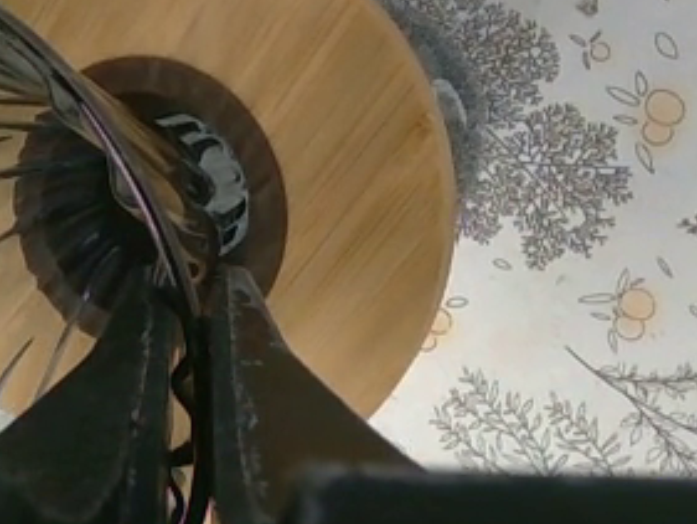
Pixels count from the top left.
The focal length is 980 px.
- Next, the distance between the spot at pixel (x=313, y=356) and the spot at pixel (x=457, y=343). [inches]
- My estimate is 5.9 in.
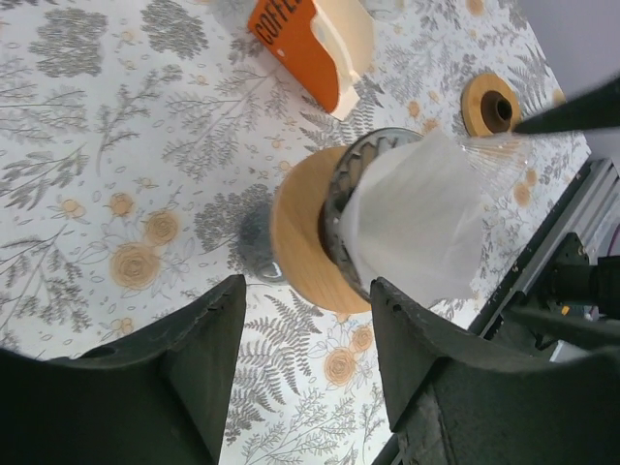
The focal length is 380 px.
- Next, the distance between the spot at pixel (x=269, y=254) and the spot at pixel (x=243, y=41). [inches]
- My estimate is 8.9 in.
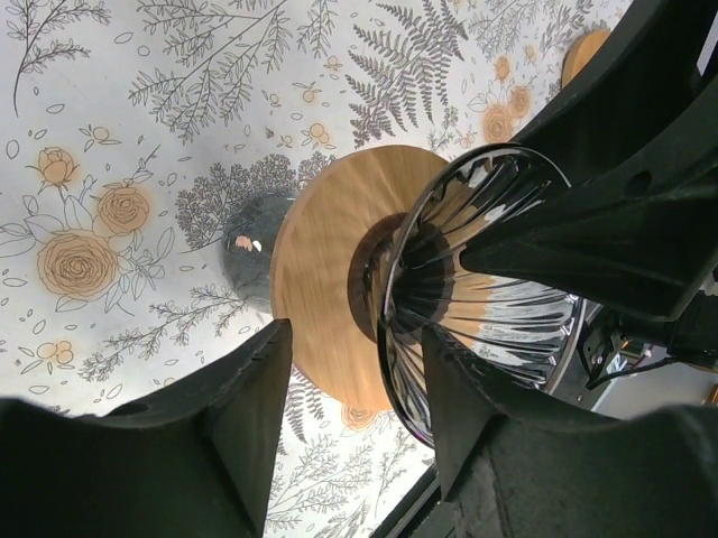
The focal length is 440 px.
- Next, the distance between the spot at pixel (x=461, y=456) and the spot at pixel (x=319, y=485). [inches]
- My estimate is 12.4 in.
